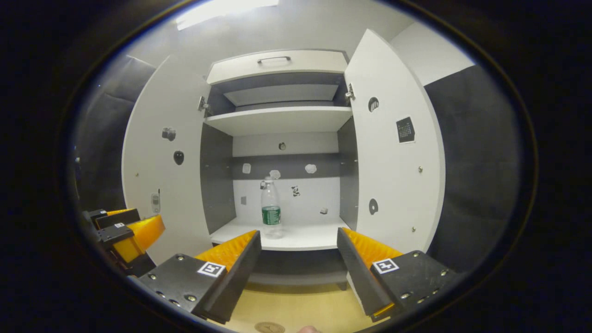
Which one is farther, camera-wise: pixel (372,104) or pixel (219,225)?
pixel (219,225)
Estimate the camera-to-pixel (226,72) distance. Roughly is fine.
37 cm
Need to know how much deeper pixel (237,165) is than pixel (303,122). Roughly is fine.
14 cm
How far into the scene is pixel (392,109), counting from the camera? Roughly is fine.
21 cm
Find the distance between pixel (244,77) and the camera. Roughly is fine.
39 cm
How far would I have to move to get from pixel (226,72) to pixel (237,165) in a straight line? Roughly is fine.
48 cm
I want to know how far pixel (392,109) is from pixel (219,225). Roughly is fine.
67 cm
